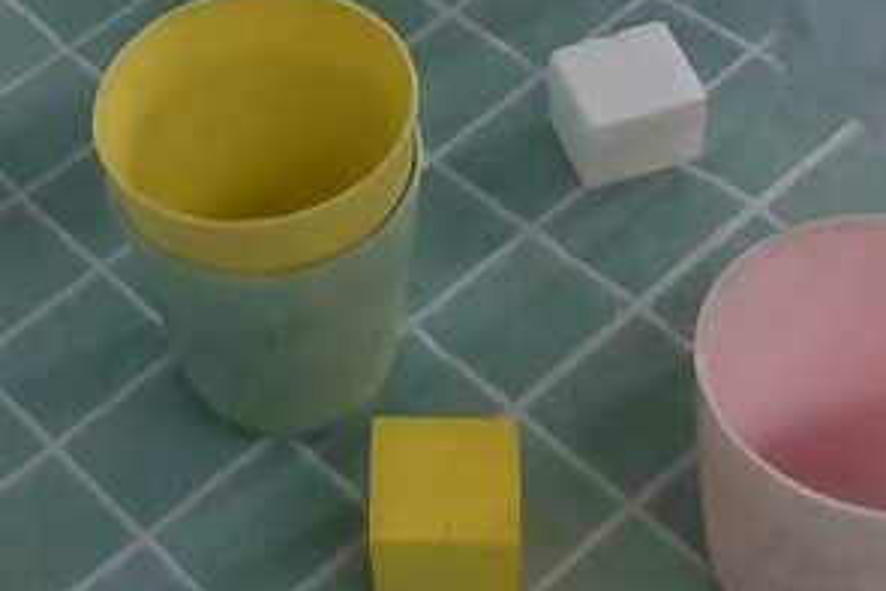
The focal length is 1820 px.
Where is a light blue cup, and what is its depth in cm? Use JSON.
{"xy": [289, 349], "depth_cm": 45.1}
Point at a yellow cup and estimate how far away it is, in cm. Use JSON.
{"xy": [256, 115], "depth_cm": 47.2}
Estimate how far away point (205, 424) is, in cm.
50.6
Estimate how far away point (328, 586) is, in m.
0.468
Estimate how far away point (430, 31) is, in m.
0.593
